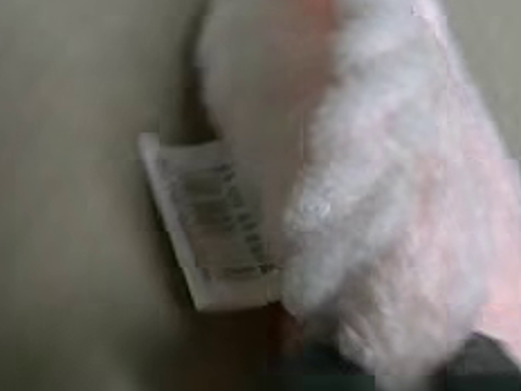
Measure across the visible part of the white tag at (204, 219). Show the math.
True size: about 1.1 cm
Endpoints: (167, 235), (243, 204)
Apparent size = sqrt((243 - 167)^2 + (235 - 204)^2) = 82 px
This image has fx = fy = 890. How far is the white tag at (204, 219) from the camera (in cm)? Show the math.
Depth = focal length * true size / apparent size = 890 * 1.1 / 82 = 11.9 cm
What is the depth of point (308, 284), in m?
0.091
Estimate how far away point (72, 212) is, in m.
0.105
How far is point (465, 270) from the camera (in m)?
0.091
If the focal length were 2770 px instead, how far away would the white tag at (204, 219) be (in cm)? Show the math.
Depth = focal length * true size / apparent size = 2770 * 1.1 / 82 = 37.2 cm
